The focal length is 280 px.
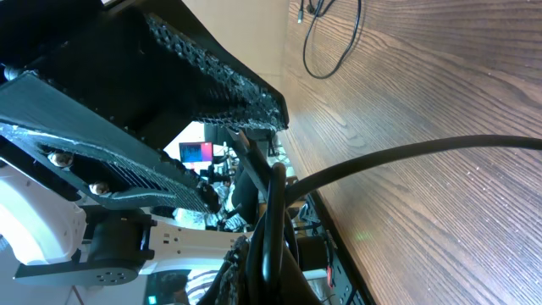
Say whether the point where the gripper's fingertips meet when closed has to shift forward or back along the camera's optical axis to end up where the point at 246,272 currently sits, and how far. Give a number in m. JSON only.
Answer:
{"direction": "back", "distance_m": 0.027}

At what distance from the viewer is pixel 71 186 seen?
0.431 ft

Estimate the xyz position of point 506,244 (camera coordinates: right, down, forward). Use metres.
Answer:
(0.207, 0.082, 0.237)

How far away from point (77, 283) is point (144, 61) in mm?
342

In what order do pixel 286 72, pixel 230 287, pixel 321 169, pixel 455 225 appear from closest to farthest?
pixel 230 287 → pixel 455 225 → pixel 321 169 → pixel 286 72

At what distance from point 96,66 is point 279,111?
0.08m

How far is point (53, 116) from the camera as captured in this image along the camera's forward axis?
8.6cm

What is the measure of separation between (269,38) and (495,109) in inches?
27.60

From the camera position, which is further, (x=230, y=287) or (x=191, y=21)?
(x=191, y=21)

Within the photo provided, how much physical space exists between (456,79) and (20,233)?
0.47 meters

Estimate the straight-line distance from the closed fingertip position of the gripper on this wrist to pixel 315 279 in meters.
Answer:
0.50

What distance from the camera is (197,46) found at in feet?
0.35

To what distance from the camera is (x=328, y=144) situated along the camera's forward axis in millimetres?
574

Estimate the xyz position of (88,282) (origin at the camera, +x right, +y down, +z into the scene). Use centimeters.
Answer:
(-22.5, 16.5, 33.9)

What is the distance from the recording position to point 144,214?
38.7cm

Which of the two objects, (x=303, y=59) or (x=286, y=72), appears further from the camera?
(x=286, y=72)

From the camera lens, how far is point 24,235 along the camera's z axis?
0.924ft

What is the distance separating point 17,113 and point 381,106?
1.317ft

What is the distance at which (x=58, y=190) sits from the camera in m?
0.13

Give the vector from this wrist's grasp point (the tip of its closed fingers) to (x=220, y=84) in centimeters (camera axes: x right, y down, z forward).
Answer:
(-2.0, -6.2, 2.0)

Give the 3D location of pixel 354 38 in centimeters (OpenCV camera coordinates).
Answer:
(14.4, -18.8, 46.0)

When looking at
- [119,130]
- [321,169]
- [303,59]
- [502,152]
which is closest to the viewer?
[119,130]

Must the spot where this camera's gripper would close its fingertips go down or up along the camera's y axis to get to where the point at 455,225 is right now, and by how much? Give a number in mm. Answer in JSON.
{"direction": "down", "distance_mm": 44}

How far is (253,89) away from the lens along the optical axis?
4.07 inches

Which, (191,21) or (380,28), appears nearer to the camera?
(191,21)

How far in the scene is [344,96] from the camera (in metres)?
0.51

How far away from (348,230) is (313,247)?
0.07 m
